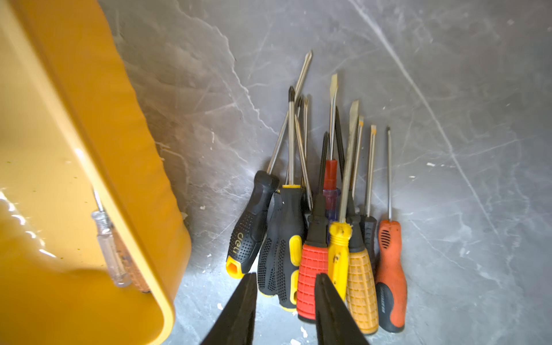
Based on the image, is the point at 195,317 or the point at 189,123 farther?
the point at 195,317

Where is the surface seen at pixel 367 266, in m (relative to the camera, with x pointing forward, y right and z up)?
(0.141, 0.065, -0.063)

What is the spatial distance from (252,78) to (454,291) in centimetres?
25.0

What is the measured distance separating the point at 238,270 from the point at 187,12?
20.6cm

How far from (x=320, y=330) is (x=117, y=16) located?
262 mm

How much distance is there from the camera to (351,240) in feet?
0.471

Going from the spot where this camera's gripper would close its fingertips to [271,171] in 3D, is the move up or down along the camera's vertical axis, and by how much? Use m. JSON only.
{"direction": "up", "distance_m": 0.052}

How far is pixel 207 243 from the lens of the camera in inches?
7.31

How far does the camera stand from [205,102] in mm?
171

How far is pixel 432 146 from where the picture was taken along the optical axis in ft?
0.527

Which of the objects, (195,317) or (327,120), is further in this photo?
(195,317)

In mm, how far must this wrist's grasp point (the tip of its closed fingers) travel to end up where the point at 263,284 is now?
74

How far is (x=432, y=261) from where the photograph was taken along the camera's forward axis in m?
0.171

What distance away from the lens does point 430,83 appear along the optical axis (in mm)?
156

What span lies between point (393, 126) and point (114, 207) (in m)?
0.196

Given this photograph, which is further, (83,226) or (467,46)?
(83,226)

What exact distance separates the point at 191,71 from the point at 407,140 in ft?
0.632

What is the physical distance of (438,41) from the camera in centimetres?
15.2

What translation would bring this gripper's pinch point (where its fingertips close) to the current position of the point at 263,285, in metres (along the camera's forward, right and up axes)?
(0.064, -0.013, -0.035)

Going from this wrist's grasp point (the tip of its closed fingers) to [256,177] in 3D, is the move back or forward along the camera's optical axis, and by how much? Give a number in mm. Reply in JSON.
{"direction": "forward", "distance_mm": 66}

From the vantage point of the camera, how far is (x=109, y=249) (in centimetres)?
16.2

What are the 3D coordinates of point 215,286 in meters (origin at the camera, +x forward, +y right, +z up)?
(0.190, -0.062, -0.103)

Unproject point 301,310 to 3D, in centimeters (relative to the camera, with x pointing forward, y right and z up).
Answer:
(12.4, 1.4, -8.2)

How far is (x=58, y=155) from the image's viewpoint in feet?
0.540

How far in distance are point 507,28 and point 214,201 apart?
0.270 m
